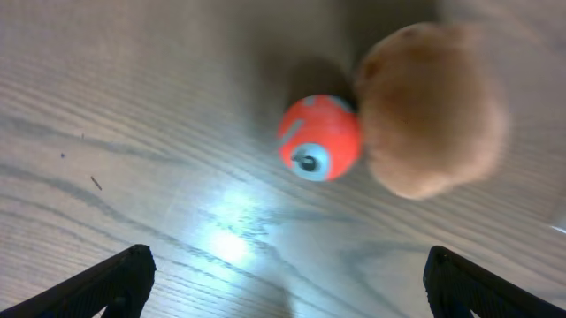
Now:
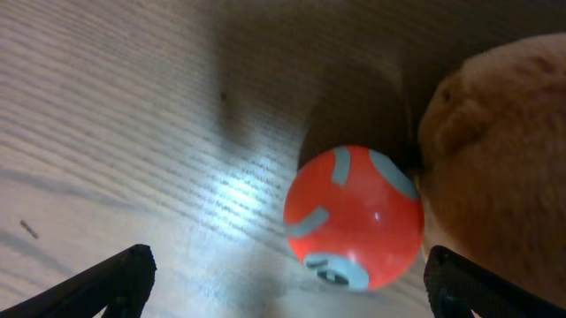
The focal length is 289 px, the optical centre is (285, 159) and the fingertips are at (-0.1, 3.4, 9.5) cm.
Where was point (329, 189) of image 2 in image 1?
[302, 109]
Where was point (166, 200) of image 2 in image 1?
[196, 153]
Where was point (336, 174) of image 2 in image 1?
[306, 102]
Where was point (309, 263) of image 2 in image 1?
[293, 157]
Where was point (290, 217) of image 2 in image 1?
[281, 134]
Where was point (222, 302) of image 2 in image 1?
[235, 233]
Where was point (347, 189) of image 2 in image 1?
[313, 108]
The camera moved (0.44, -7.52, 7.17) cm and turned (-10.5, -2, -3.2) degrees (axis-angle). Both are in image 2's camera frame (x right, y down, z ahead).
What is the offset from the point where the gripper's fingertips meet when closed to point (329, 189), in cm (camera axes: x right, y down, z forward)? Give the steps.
In image 1: (302, 109)
Lens distortion: small
Without the rotation = (302, 109) rotated by (10.5, 2, 3.2) degrees = (318, 53)
Parallax in y = 53 - 189 = -136 px
Pixels from centre = 53 - 159 = -106 px
Depth = (focal length · move down - pixels from centre · move ahead) / parallax = (289 · (-7.52) - (-106) · 7.17) / (-136) = (-2173.28 - (-760.02)) / (-136) = -1413.26 / (-136) = 10.4 cm
Right of the camera = (x - centre x) · depth / focal length = (329 - 285) · 10.4 / 289 = 1.6 cm
Down from the camera = (y - centre y) · depth / focal length = (189 - 159) · 10.4 / 289 = 1.1 cm
Offset = (right, down, depth) - fingertips = (1.6, 1.1, 10.4) - (-0.1, 3.4, 9.5) = (1.7, -2.3, 0.9) cm
Between the fingers? no
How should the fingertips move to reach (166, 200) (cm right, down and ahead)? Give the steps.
In image 1: (196, 153)
Lens distortion: small
Without the rotation = (196, 153) rotated by (10.5, 2, 3.2) degrees = (207, 95)
Parallax in y = 95 - 200 = -105 px
Pixels from centre = 95 - 159 = -64 px
Depth = (focal length · move down - pixels from centre · move ahead) / parallax = (289 · (-7.52) - (-64) · 7.17) / (-105) = (-2173.28 - (-458.88)) / (-105) = -1714.4 / (-105) = 16.3 cm
Right of the camera = (x - centre x) · depth / focal length = (166 - 285) · 16.3 / 289 = -6.7 cm
Down from the camera = (y - centre y) · depth / focal length = (200 - 159) · 16.3 / 289 = 2.3 cm
Offset = (right, down, depth) - fingertips = (-6.7, 2.3, 16.3) - (-0.1, 3.4, 9.5) = (-6.6, -1.1, 6.8) cm
Between the fingers? no
